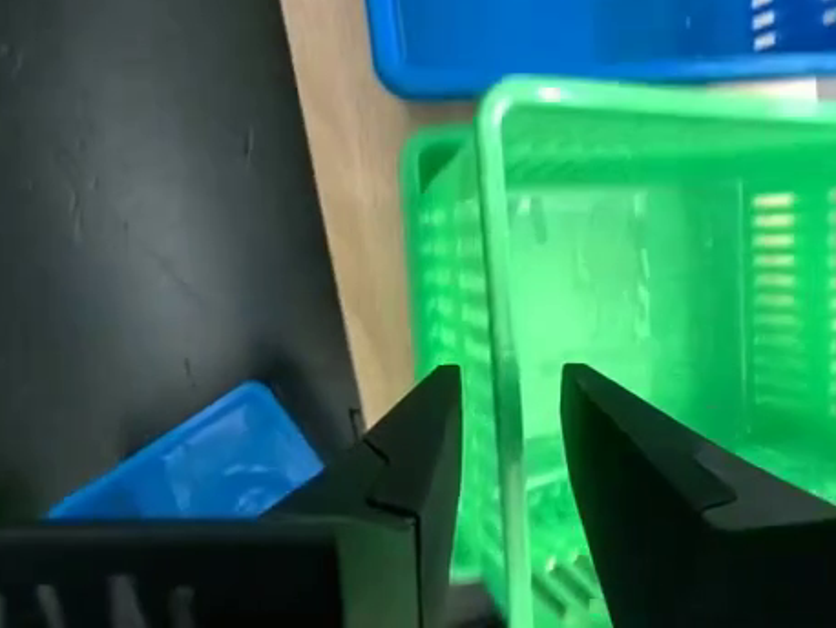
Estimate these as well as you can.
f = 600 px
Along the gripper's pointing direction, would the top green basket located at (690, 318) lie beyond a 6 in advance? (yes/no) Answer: No
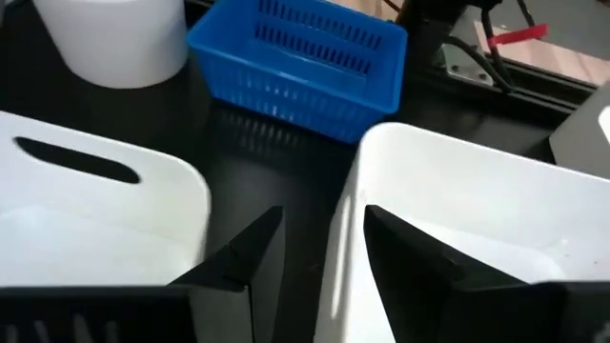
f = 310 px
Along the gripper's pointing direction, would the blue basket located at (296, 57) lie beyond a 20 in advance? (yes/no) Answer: No
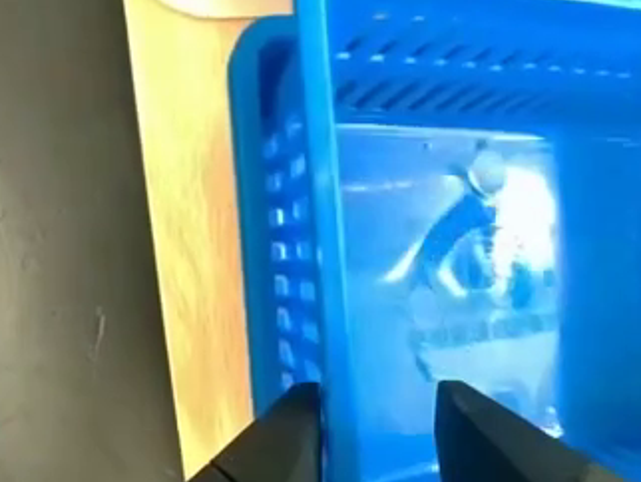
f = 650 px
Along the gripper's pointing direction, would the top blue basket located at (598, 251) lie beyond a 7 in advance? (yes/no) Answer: No
